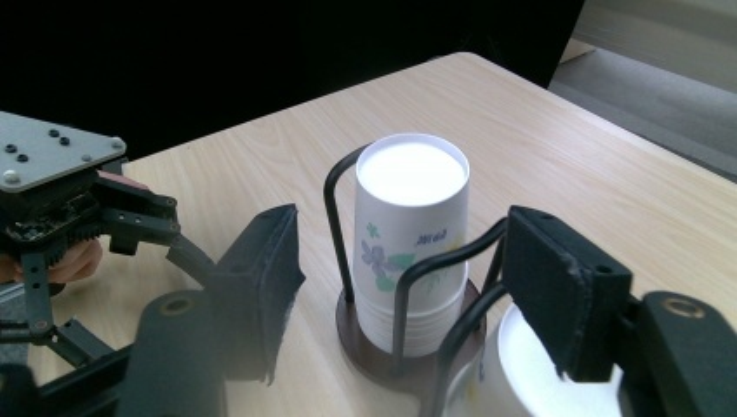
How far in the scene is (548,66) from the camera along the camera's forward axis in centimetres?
124.4

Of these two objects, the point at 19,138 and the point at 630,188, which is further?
the point at 630,188

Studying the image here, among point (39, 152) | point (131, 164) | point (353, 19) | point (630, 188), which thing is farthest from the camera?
point (353, 19)

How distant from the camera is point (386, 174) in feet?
0.584

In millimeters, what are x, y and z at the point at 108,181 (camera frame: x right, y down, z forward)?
(-179, -18, 259)

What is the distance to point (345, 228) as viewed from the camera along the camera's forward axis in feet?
1.139

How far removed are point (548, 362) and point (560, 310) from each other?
0.049 m

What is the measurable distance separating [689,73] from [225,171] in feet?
5.223

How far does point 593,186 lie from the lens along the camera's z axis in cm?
36.7

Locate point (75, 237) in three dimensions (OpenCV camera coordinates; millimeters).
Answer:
(-186, 19, 238)

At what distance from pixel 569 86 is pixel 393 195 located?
181.7 cm

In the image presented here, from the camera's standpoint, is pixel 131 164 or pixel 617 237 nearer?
pixel 617 237

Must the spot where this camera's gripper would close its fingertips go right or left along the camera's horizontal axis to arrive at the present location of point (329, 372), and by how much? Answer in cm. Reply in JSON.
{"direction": "left", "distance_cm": 3.5}

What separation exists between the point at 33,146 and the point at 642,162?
0.496m

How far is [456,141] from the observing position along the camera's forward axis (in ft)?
1.409

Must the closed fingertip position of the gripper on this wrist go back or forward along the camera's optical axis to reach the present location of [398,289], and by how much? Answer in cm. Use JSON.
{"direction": "forward", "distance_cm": 5.7}

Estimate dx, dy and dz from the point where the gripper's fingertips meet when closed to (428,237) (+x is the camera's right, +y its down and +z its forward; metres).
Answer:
(0.019, 0.007, 0.060)

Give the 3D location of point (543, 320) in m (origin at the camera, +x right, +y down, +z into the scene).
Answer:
(0.038, 0.024, 0.082)

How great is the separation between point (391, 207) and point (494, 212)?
0.706 ft

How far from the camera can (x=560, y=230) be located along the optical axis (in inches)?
3.34

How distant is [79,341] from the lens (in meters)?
0.200

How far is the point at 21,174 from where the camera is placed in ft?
0.602

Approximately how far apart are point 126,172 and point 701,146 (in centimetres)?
172.5

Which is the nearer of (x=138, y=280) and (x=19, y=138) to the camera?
(x=19, y=138)

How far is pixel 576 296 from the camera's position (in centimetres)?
7.0

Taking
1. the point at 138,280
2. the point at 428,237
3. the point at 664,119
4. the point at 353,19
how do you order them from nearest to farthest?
the point at 428,237 → the point at 138,280 → the point at 353,19 → the point at 664,119

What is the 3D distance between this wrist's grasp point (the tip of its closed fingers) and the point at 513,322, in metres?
0.052
